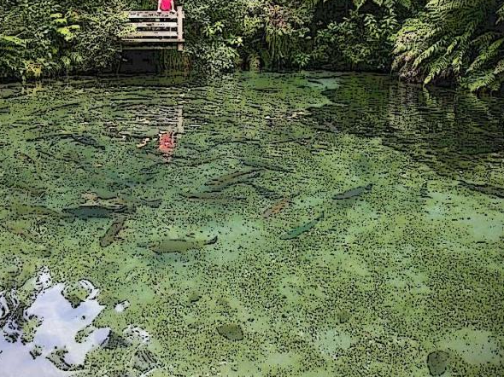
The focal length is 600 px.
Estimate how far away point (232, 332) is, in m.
2.090
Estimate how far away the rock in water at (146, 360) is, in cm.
192.2
